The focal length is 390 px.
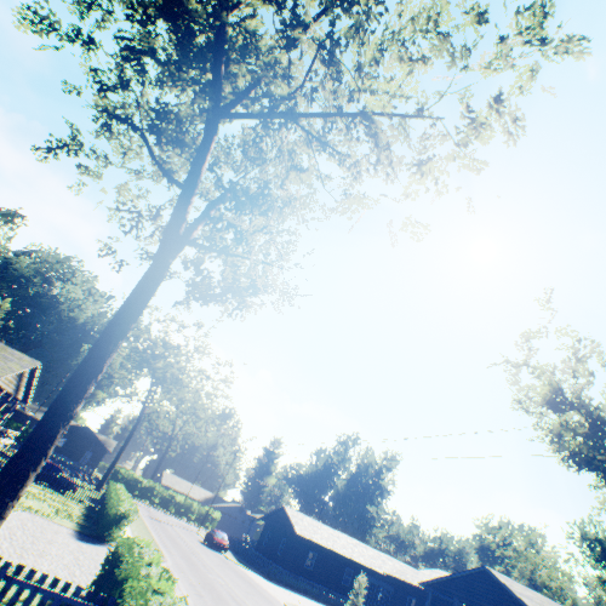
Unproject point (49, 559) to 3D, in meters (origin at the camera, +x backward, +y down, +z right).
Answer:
(-14.38, 8.94, -8.79)

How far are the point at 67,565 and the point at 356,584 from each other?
21669 millimetres

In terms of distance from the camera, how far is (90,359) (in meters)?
9.91

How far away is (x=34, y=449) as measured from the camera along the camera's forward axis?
8.93m

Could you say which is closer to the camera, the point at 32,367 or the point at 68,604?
the point at 68,604

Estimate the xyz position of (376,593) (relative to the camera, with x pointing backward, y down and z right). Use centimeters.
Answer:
(-4016, 3006, 776)

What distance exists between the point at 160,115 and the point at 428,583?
32600mm

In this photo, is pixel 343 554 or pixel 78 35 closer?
pixel 78 35

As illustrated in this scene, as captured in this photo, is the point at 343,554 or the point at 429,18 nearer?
the point at 429,18

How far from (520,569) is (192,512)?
6192cm

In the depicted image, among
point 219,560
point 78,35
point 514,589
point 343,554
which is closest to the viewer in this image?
point 78,35

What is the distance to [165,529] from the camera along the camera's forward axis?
4042 centimetres

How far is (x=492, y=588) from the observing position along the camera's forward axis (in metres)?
23.3

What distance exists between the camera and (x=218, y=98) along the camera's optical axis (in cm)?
1217

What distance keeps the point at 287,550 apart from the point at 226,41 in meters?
46.1

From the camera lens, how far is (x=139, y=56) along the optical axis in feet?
51.6

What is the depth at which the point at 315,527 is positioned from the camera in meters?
46.1

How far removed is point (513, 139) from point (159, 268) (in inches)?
481

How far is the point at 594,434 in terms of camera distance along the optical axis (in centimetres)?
1865

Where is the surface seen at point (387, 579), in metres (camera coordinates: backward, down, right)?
(-37.75, 27.03, 8.37)

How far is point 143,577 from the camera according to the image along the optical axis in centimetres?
893

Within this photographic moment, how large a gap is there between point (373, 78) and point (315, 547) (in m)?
46.2

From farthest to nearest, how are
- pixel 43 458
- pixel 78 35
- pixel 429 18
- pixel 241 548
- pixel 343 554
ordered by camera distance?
pixel 241 548 → pixel 343 554 → pixel 78 35 → pixel 429 18 → pixel 43 458
